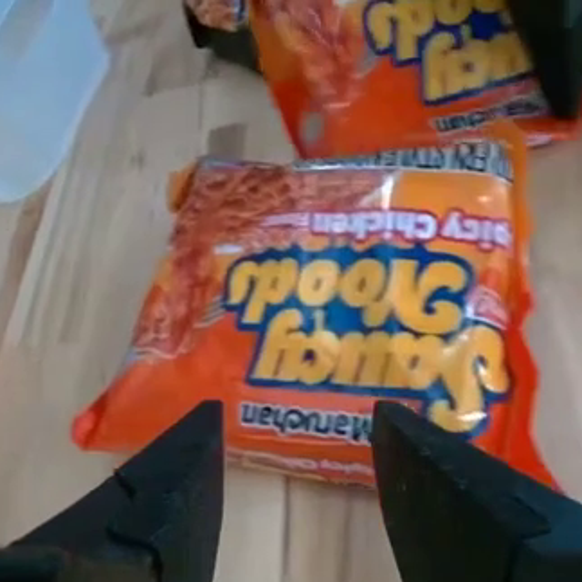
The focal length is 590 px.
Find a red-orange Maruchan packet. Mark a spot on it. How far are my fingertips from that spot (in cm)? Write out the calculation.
Where the fingertips would meet: pixel (302, 425), depth ≈ 10.9 cm
Red-orange Maruchan packet: pixel (339, 294), depth ≈ 17.1 cm
Ahead = object depth - fingertip depth = 17.1 - 10.9 = 6.2 cm
Right of the fingertips ≈ 1.7 cm
Down from the fingertips ≈ -2.8 cm
Total distance = √(ahead² + right² + down²) = √(6.2² + 1.7² + (-2.8)²) = 7.0 cm
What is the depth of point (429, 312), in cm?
16.0
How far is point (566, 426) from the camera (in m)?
0.17
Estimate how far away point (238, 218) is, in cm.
19.6
